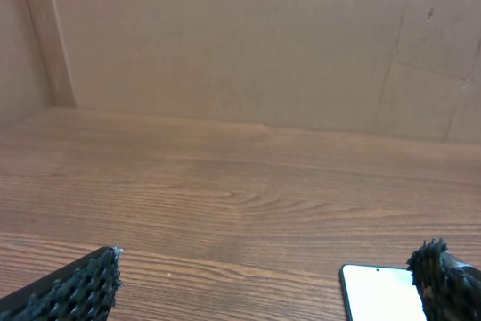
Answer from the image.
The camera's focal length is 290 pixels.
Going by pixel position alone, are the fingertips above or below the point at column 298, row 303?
Above
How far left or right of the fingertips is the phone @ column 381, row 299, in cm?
Right by 11.6cm
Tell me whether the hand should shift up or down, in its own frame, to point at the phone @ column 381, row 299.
Down
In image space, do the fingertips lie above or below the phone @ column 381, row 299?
Above
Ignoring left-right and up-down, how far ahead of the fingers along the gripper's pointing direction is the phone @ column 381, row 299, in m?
About 0.115m
